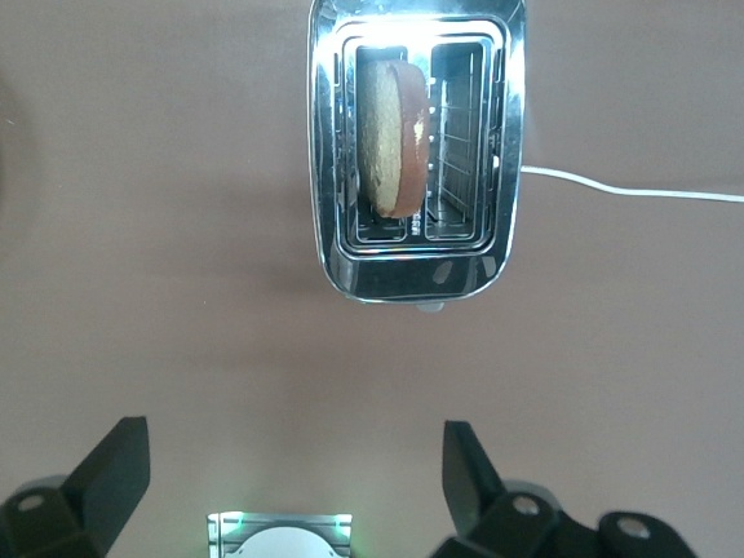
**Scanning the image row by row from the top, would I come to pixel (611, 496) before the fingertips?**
No.

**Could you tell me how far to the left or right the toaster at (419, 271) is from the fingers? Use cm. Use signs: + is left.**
-7.8

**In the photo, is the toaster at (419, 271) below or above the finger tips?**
Above.

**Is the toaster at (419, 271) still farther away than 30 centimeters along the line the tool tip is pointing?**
No.

